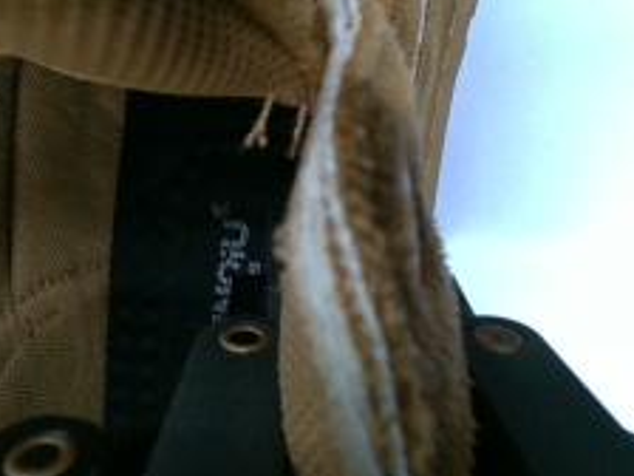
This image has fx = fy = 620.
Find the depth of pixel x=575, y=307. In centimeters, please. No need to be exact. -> It's roughly 35 centimeters from the lens.
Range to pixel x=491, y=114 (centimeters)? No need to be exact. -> Pixel x=491, y=114 sits about 35 centimeters away.
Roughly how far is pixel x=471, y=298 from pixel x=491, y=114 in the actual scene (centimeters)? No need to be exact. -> Just about 11 centimeters.
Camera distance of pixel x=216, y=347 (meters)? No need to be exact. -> 0.08 meters from the camera.
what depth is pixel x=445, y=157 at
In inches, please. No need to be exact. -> Approximately 14 inches.
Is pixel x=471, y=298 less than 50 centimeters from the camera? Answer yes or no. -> Yes
